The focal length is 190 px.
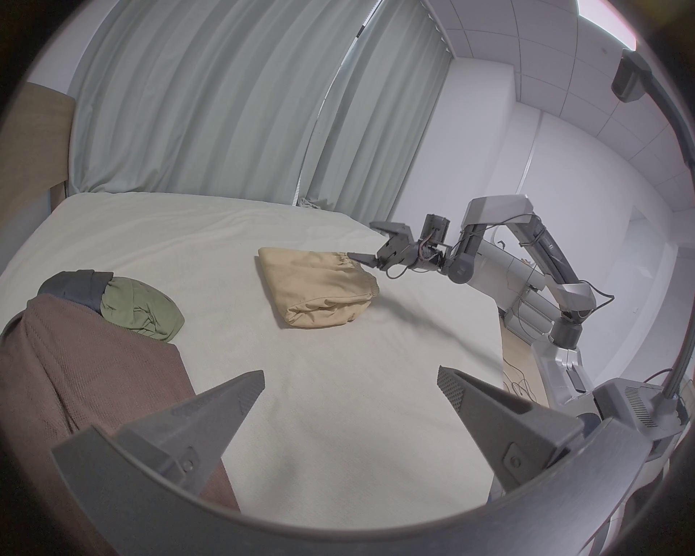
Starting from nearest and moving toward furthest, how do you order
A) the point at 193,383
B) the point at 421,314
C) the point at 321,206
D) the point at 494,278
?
the point at 193,383 → the point at 421,314 → the point at 321,206 → the point at 494,278

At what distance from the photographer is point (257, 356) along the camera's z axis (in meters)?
0.235

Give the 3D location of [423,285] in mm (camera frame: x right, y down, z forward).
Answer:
(300, 29, 707)

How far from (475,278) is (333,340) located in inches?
102.01

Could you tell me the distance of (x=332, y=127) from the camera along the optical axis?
1.158 m

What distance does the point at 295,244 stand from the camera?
62.8 cm

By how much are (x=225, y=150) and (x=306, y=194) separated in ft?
2.289

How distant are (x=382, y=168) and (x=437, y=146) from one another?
2.657 ft

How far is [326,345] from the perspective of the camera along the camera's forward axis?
0.301 meters

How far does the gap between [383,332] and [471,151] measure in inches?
93.99

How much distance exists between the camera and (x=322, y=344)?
0.301 meters

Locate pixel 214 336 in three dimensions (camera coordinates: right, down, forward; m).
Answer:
(-0.191, 0.083, 0.230)

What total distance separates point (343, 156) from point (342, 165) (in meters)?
0.082

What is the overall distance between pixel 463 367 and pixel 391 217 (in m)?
2.116

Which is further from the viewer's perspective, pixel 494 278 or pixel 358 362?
pixel 494 278

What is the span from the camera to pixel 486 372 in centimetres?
36.0

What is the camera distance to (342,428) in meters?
0.189

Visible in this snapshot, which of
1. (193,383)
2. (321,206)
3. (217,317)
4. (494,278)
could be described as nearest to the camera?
(193,383)

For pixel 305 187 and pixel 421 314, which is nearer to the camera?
pixel 421 314

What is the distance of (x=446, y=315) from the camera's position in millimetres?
554

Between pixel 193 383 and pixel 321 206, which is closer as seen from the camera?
pixel 193 383

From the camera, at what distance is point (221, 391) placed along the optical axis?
6.1 centimetres

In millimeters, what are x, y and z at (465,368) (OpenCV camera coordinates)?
(266, 202, 353)
